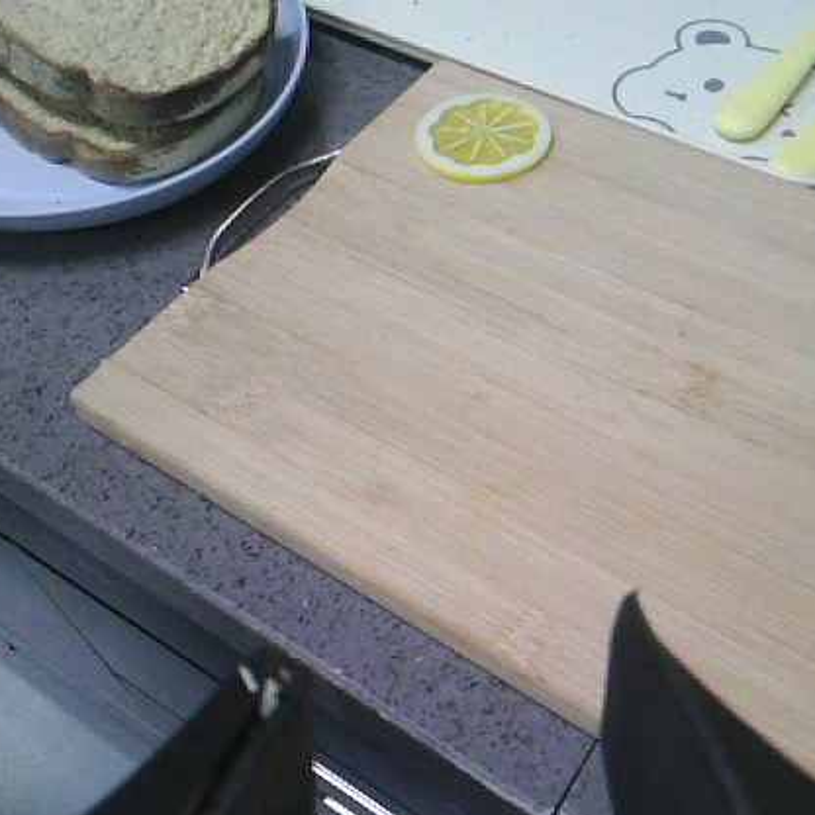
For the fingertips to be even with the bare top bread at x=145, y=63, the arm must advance 33.4 centimetres.
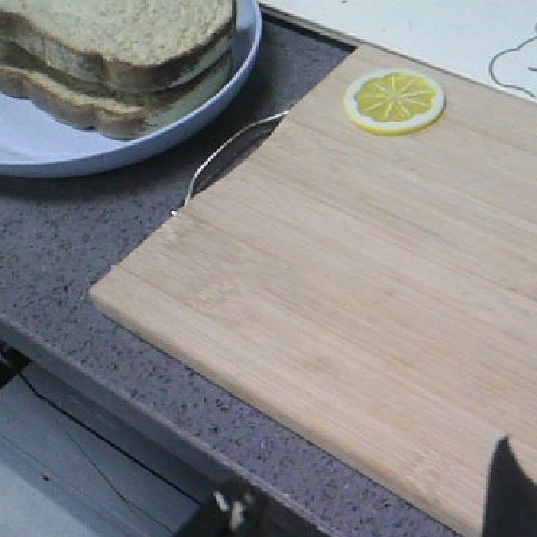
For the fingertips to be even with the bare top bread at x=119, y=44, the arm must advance 33.1 centimetres.
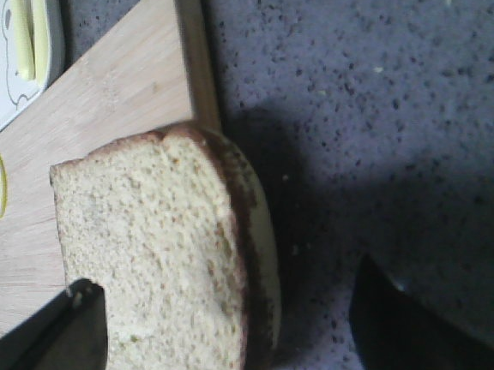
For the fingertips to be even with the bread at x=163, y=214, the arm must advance 5.3 centimetres.
